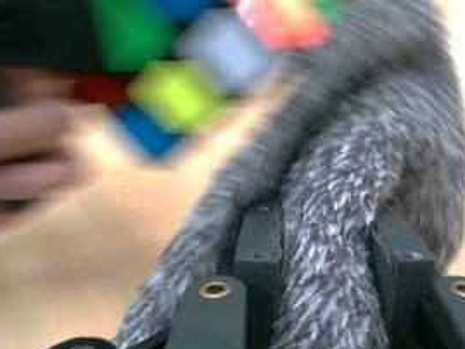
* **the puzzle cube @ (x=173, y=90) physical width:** 1.9 centimetres
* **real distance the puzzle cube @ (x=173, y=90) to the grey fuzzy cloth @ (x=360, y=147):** 5.1 centimetres
